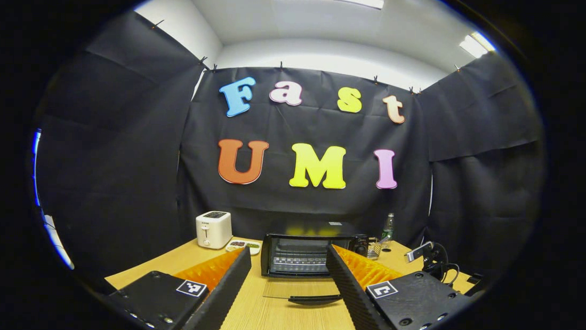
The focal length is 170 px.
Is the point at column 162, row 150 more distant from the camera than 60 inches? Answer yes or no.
No
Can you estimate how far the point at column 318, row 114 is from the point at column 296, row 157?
14.2 inches
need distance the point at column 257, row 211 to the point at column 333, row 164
20.8 inches
